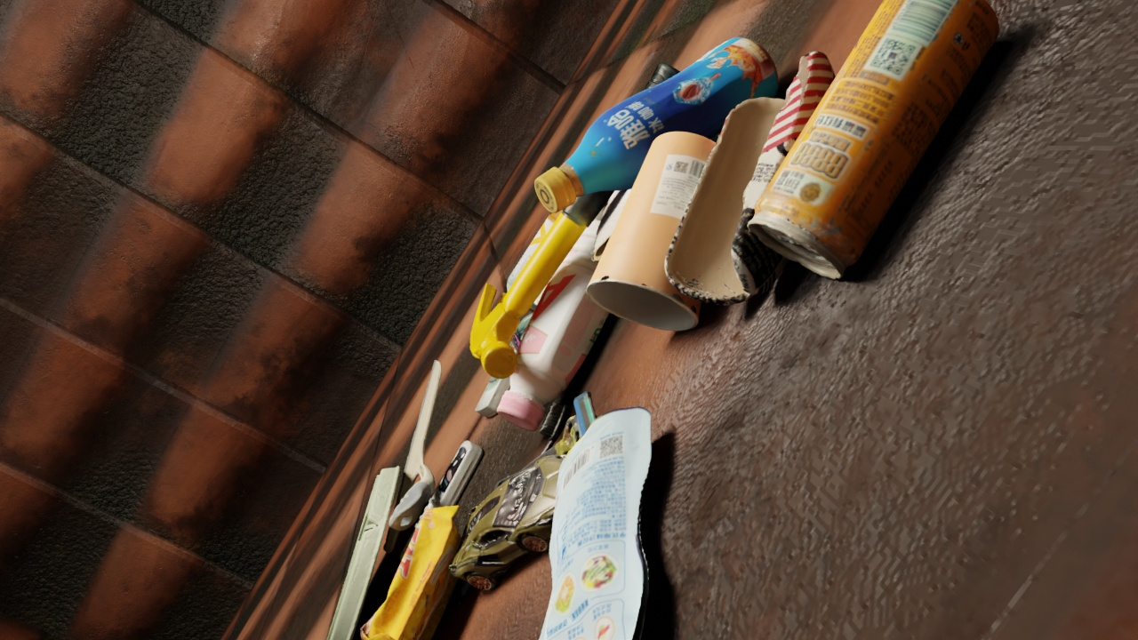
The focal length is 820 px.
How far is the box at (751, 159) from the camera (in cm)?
50.1
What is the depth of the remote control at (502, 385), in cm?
98.1
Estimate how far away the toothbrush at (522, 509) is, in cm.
68.9
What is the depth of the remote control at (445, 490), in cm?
90.0
